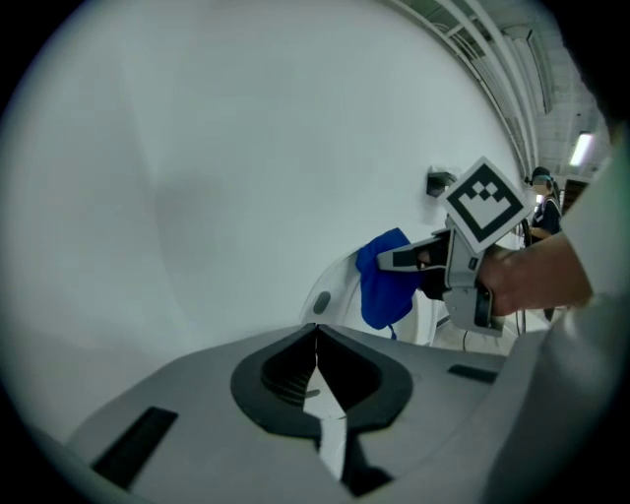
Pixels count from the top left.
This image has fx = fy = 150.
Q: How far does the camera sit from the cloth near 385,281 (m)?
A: Estimated at 0.209 meters.
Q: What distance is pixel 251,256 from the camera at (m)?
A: 0.449 meters, roughly.
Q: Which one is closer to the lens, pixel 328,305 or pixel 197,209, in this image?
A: I'd say pixel 328,305.
